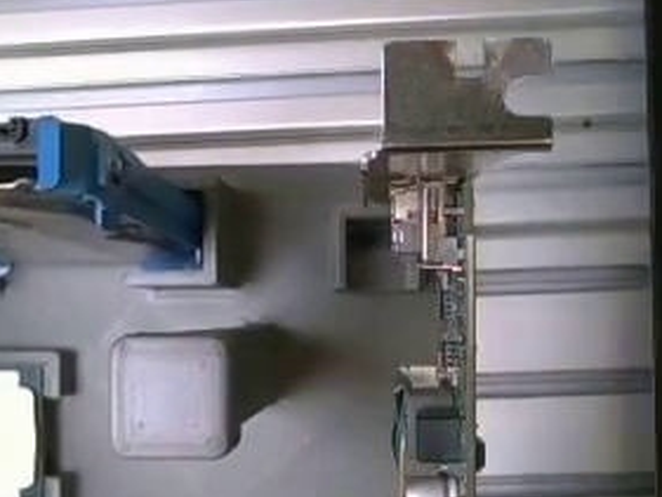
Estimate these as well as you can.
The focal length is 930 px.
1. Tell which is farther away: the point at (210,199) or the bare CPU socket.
I can't spot any bare CPU socket.
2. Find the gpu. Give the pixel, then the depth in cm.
(437,427), 13.6 centimeters
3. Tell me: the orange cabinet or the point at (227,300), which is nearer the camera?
I can't answer that: there isn't an orange cabinet in the photo.
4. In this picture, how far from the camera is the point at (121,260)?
34.1 centimeters.
